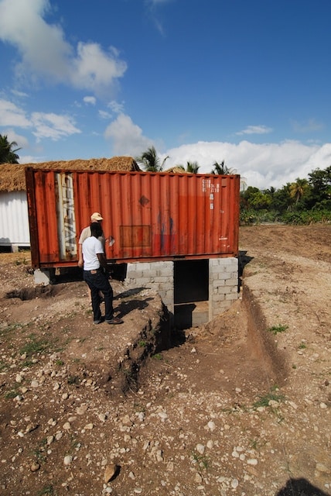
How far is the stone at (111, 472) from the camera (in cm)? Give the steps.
Edges: (113, 463), (106, 483)
Real size ≈ 19.8 cm
Size in pixels = √((113 − 106)² + (483 − 463)²) = 21 px
Focal length ≈ 300 px
Depth = focal length × real size / size in pixels = 300 × 19.8 / 21 = 282.9 cm
